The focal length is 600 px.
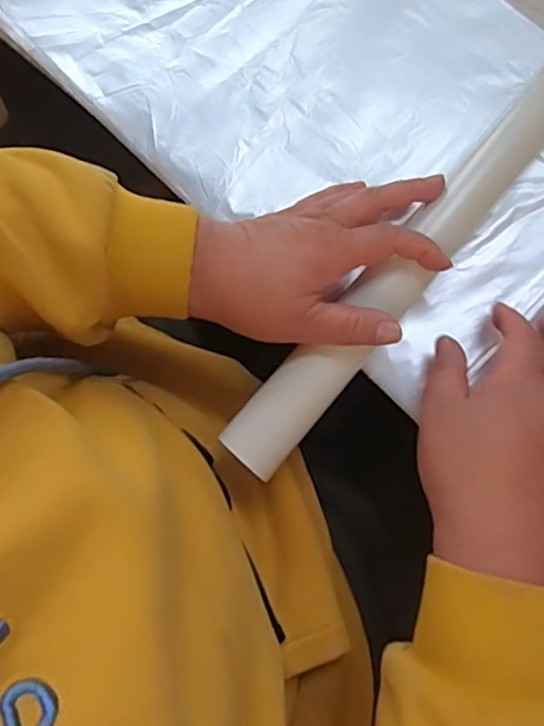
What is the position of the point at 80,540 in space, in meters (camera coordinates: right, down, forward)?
(-0.066, 0.059, 0.237)

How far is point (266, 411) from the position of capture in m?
0.36

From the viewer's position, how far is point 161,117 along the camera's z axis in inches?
17.25

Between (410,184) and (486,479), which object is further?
(410,184)

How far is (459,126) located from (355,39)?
11.0 cm

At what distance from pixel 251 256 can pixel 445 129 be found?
0.20 meters

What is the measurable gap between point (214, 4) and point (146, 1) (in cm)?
5.6

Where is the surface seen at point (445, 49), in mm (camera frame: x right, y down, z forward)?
(139, -251, 426)

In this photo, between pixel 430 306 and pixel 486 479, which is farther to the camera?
pixel 430 306

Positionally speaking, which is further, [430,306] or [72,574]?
[430,306]

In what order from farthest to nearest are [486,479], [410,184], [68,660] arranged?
[410,184], [486,479], [68,660]

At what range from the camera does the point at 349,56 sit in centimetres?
43.0

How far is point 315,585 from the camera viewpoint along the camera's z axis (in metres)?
0.41

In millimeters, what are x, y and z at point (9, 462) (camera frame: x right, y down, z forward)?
(-98, 34, 253)

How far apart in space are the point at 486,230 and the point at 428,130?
91mm

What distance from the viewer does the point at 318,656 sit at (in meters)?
0.38

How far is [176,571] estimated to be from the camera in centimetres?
27.8

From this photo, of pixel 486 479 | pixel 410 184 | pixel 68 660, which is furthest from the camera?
pixel 410 184

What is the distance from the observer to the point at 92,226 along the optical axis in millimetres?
320

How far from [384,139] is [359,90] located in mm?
45

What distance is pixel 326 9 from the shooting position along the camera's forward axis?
438 millimetres

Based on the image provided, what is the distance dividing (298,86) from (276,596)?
0.35 m

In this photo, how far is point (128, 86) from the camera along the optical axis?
443mm
